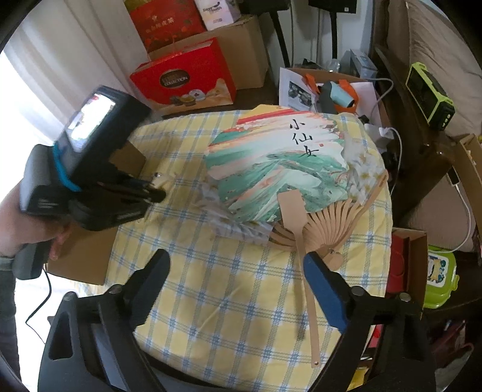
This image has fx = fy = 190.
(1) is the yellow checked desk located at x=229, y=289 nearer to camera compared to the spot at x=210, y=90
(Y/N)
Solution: Y.
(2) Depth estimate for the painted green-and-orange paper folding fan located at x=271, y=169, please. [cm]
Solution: 22.4
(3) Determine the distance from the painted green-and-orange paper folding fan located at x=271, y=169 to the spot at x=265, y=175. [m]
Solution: 0.012
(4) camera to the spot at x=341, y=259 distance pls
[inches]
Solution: 6.5
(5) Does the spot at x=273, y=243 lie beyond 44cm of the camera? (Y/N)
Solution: N.
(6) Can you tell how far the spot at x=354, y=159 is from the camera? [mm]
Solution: 203
